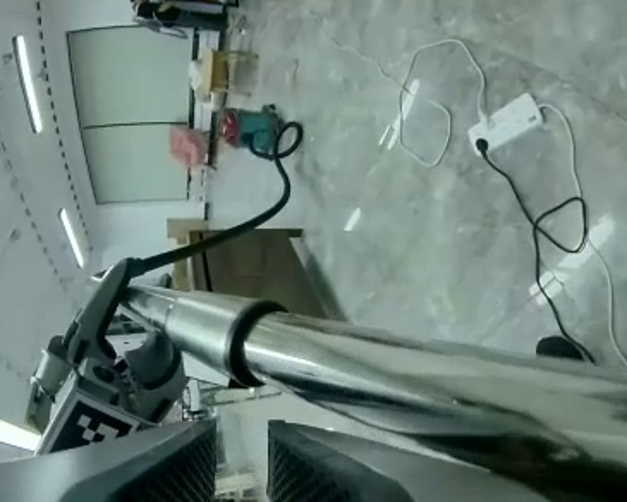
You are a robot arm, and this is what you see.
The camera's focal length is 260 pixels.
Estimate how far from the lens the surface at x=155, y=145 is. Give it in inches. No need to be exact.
171 inches
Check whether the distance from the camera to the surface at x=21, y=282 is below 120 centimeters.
Nope
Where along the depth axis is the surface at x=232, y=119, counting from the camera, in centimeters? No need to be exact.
186 centimeters
